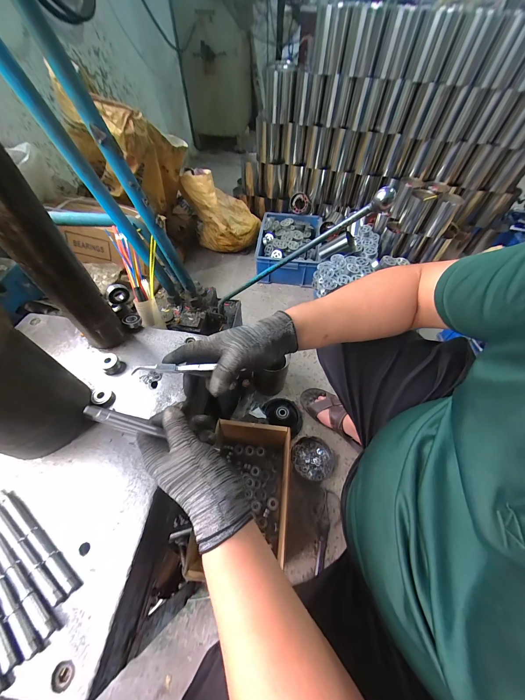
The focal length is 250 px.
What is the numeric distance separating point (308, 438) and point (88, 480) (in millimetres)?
611

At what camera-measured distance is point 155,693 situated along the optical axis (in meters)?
0.53

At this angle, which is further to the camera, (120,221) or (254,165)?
(254,165)

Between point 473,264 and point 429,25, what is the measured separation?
4.706ft

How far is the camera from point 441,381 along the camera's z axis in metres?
0.44

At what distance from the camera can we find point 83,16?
101.5 centimetres

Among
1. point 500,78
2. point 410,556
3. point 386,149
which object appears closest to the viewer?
point 410,556

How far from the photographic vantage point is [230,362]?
29.6cm

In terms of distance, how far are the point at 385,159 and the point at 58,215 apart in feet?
4.88

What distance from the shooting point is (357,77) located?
1032mm

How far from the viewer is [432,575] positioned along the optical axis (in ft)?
0.79

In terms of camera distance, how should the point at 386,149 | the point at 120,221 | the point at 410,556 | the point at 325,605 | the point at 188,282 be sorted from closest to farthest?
the point at 410,556 < the point at 325,605 < the point at 120,221 < the point at 188,282 < the point at 386,149

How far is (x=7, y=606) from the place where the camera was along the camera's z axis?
0.27m

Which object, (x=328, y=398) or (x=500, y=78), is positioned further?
(x=500, y=78)

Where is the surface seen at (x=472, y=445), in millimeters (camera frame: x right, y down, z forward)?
(211, 96, 254)

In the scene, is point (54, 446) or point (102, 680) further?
point (54, 446)

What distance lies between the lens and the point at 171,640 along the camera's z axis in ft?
1.88

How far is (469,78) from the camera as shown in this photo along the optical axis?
97.6cm

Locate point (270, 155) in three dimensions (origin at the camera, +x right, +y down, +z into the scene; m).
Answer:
(0.045, -1.066, 1.389)

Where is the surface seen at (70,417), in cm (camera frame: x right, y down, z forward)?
(-27.2, 9.6, 35.8)

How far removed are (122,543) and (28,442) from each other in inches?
6.99

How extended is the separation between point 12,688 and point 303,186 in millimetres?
1881

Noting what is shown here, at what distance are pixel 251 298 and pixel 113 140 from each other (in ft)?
2.83
